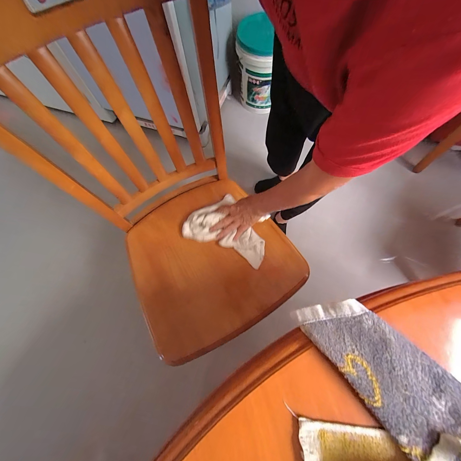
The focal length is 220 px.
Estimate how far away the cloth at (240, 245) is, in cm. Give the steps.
Edge pixels: (184, 221), (264, 257)
Real span ≈ 23.7 cm
Span in the image = √((264 − 184)² + (257 − 221)²) = 88 px
Depth = focal length × real span ÷ span in the image = 220 × 23.7 ÷ 88 = 59.2 cm
